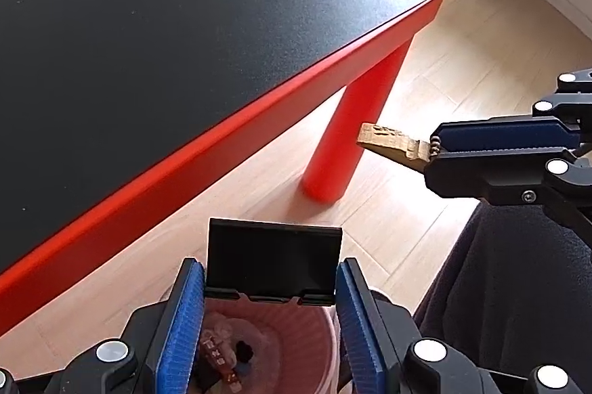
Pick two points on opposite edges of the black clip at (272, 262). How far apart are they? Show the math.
Physical span ≈ 2.5 cm
Edges: (270, 302), (276, 223)
Span in the image = sqrt((276 - 270)^2 + (302 - 223)^2) = 79 px
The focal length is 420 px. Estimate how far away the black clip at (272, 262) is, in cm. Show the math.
Distance from the camera = focal length * physical span / span in the image = 420 * 2.5 / 79 = 13.3 cm
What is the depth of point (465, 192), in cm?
14.2
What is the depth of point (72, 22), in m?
0.27
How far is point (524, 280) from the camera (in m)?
0.23
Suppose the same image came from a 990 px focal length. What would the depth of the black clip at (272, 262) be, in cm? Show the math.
Distance from the camera = focal length * physical span / span in the image = 990 * 2.5 / 79 = 31.3 cm
